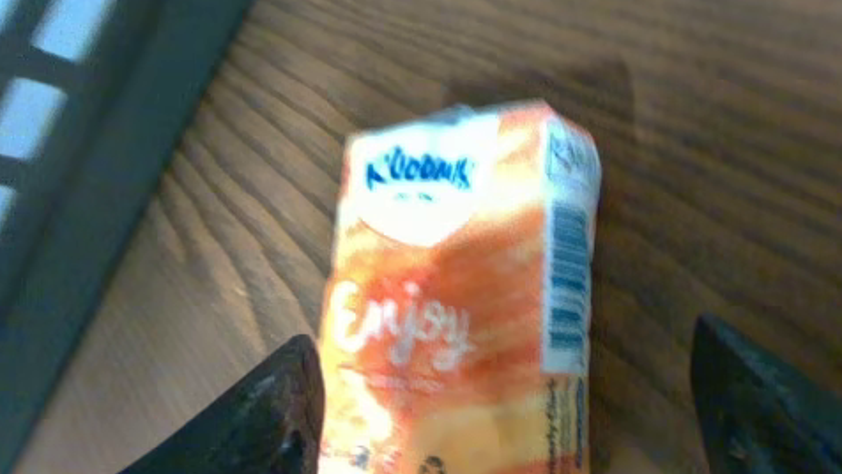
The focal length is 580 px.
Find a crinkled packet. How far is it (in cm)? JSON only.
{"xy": [459, 285], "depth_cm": 10.4}
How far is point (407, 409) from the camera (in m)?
0.101
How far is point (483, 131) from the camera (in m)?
0.112
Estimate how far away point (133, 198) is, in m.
0.225
